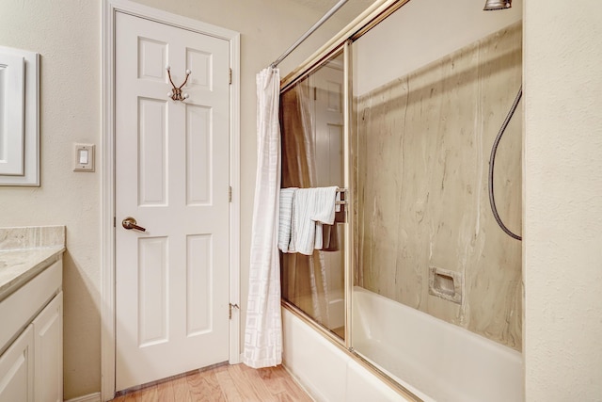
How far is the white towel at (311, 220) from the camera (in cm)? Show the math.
Opposite edges: (315, 187), (310, 255)
Real size ≈ 35.7 cm
Size in the image = √((315 − 310)² + (255 − 187)²) = 68 px
Focal length ≈ 290 px
Depth = focal length × real size ÷ size in the image = 290 × 35.7 ÷ 68 = 152.2 cm
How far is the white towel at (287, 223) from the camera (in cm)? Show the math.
Opposite edges: (289, 187), (281, 251)
Real size ≈ 37.7 cm
Size in the image = √((289 − 281)² + (251 − 187)²) = 64 px
Depth = focal length × real size ÷ size in the image = 290 × 37.7 ÷ 64 = 170.8 cm
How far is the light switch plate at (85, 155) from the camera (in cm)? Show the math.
Opposite edges: (84, 143), (84, 171)
Real size ≈ 14.3 cm
Size in the image = 171 − 143 = 28 px
Depth = focal length × real size ÷ size in the image = 290 × 14.3 ÷ 28 = 148.1 cm
